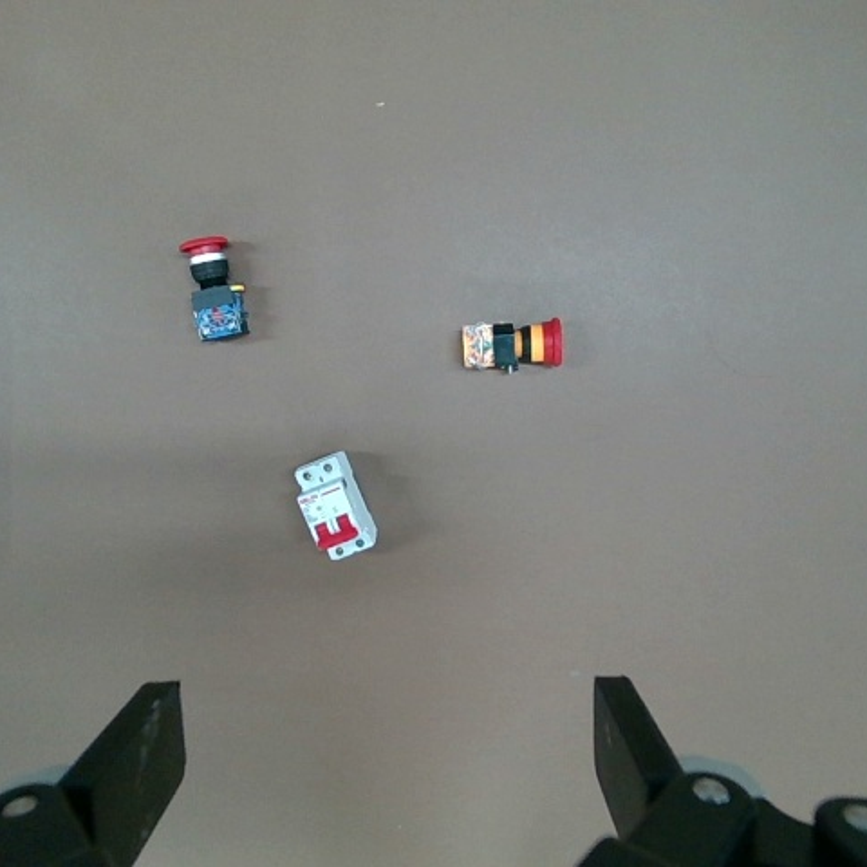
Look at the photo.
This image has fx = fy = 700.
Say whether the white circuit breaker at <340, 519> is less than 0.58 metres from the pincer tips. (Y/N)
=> Y
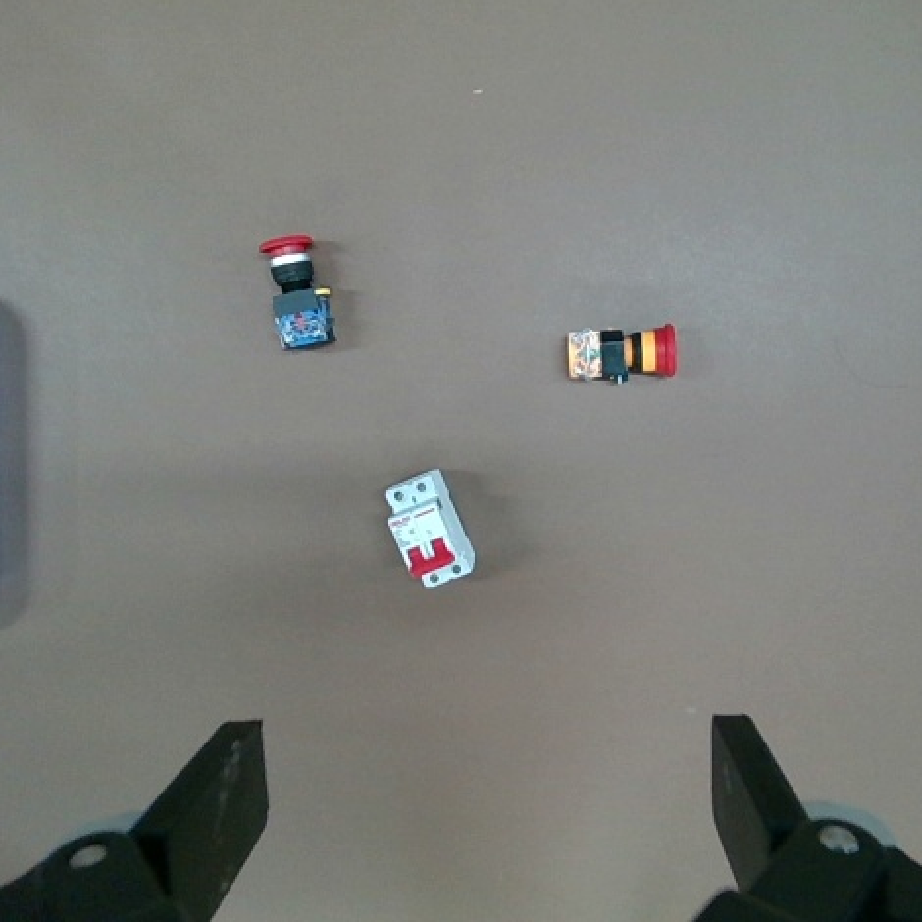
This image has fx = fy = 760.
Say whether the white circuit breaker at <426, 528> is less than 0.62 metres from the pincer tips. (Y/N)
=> Y
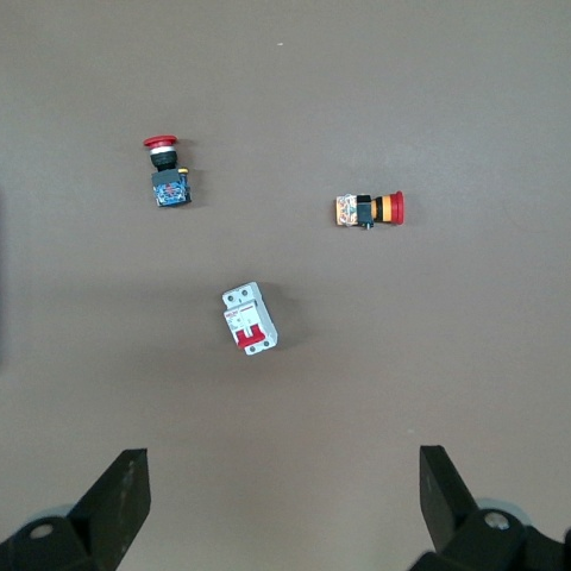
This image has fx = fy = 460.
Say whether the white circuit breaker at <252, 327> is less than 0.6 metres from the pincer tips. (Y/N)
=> Y
